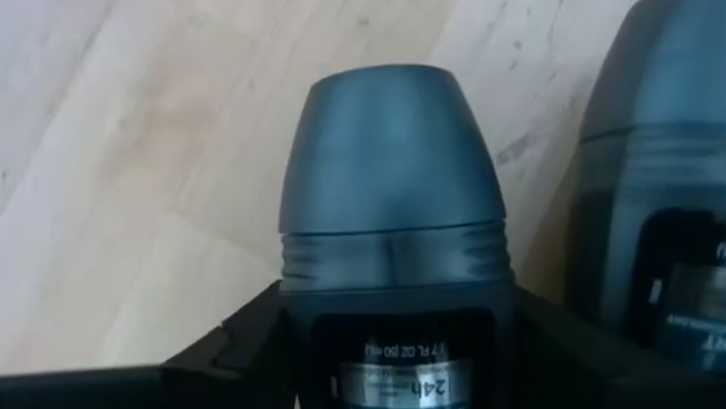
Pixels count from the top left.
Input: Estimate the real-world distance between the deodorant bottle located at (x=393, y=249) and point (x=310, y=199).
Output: 19mm.
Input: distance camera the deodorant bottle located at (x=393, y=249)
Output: 75mm.
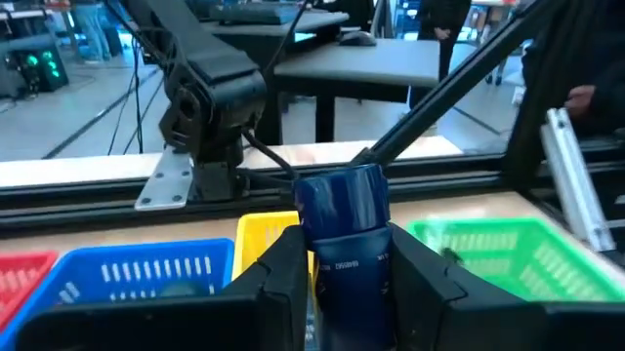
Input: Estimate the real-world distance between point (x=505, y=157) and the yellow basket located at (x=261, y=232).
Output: 322mm.
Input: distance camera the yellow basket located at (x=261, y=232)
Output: 246mm.
